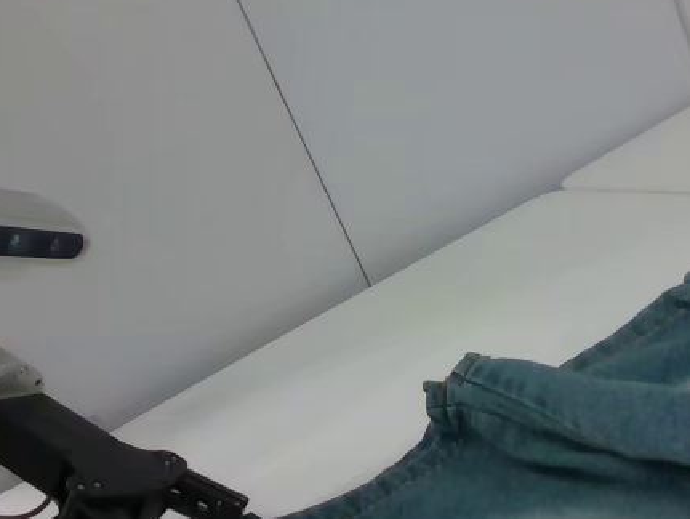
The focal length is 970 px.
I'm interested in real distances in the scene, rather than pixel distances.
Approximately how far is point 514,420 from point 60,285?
470 millimetres

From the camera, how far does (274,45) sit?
0.85 metres

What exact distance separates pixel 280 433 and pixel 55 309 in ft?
0.88

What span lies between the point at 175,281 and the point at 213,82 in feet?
0.58

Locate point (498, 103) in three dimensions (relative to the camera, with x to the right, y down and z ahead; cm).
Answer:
(14.6, -14.8, 92.7)

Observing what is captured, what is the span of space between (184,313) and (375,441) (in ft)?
1.05

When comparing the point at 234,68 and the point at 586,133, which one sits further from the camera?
the point at 586,133

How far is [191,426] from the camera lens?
2.446ft

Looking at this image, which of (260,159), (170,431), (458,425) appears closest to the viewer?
(458,425)

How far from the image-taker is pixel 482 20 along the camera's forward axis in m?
0.91

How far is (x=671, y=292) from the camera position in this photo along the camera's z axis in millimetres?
577

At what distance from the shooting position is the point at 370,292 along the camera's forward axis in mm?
876

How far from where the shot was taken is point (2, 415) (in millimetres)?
475

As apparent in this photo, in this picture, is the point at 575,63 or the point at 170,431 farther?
the point at 575,63

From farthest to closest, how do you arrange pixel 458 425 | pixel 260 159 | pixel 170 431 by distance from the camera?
pixel 260 159 > pixel 170 431 > pixel 458 425

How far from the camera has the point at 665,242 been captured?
689 mm

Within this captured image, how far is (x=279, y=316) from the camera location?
887 mm

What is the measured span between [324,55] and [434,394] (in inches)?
16.50

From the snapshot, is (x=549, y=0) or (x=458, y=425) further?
(x=549, y=0)

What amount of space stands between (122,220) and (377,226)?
0.23m

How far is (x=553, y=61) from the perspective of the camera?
0.94 meters

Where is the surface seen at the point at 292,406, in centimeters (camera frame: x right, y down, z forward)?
(-3.8, 10.6, 69.8)

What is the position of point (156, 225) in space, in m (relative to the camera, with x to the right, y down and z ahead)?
(-0.164, -0.030, 0.836)
